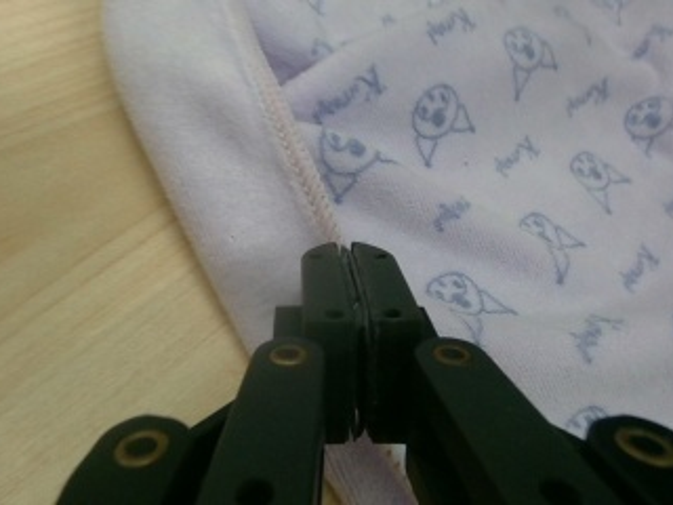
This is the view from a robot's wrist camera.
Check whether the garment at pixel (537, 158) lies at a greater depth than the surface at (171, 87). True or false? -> true
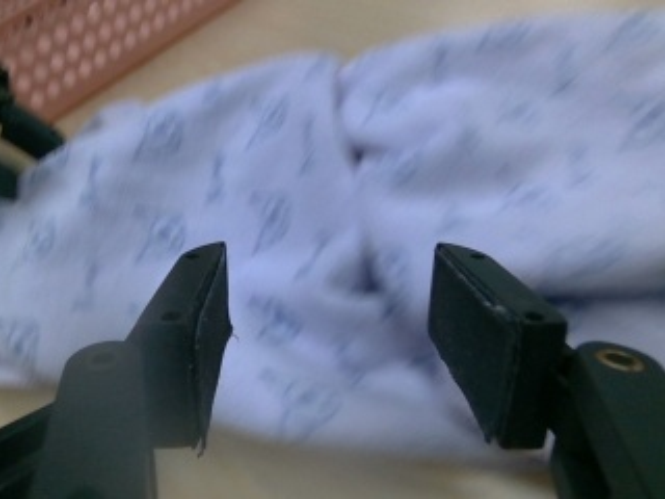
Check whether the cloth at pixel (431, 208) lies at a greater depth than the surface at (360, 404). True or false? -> true
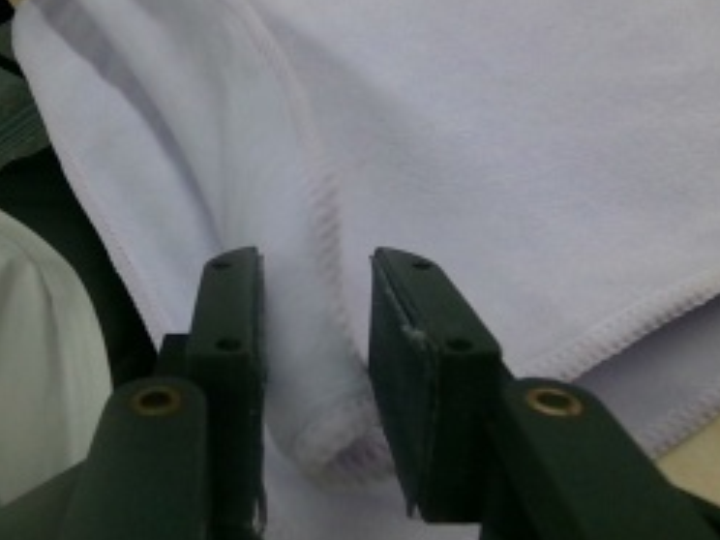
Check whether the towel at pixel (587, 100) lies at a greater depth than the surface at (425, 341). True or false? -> true
